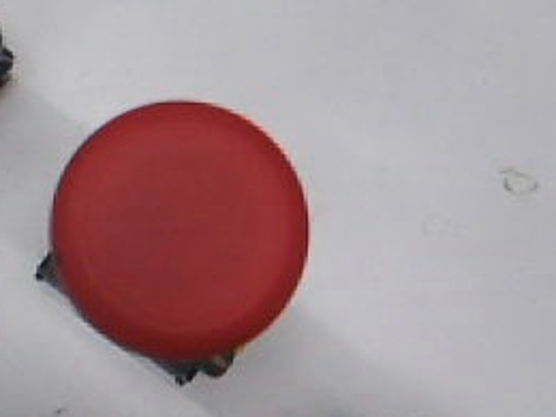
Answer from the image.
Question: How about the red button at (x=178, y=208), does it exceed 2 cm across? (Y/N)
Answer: Y

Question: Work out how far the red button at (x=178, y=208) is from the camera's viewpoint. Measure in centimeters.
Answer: 15.4

